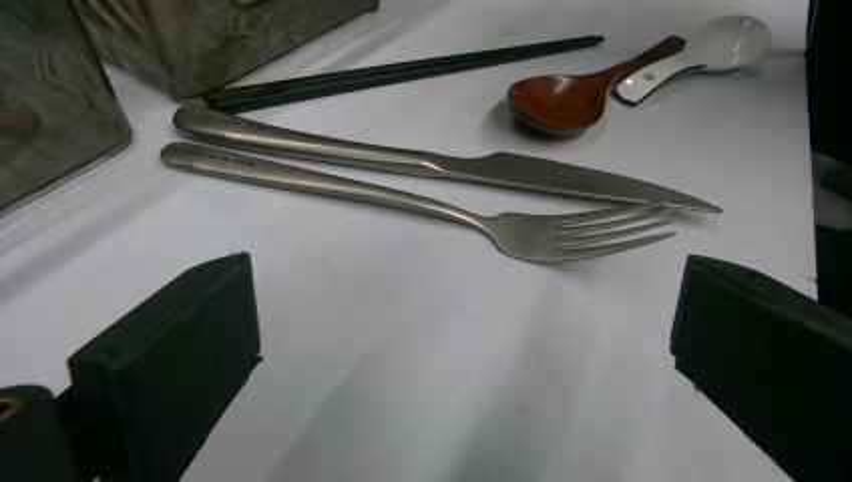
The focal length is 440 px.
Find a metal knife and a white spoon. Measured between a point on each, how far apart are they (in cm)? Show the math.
Metal knife: pixel (507, 169), depth: about 18.6 cm
White spoon: pixel (732, 41), depth: about 27.1 cm
Offset in the image plane: about 18.4 cm
Depth offset = 27.1 - 18.6 = 8.5 cm
Distance = sqrt(offset in the image plane^2 + depth offset^2) = sqrt(18.4^2 + 8.5^2) = 20.3 cm
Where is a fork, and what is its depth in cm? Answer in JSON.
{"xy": [563, 237], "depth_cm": 16.8}
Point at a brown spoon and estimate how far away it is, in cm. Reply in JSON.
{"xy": [557, 103], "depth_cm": 21.1}
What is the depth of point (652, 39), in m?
0.300
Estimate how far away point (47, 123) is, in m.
0.145
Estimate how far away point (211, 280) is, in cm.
7.2
